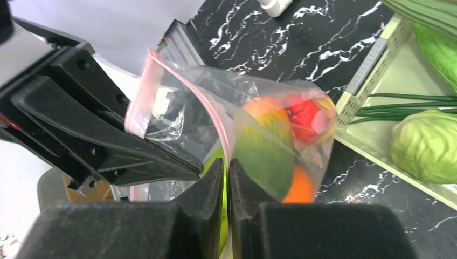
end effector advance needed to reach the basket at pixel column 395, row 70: 21.7 centimeters.
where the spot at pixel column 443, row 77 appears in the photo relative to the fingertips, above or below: Above.
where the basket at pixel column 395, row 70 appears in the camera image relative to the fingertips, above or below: Above.
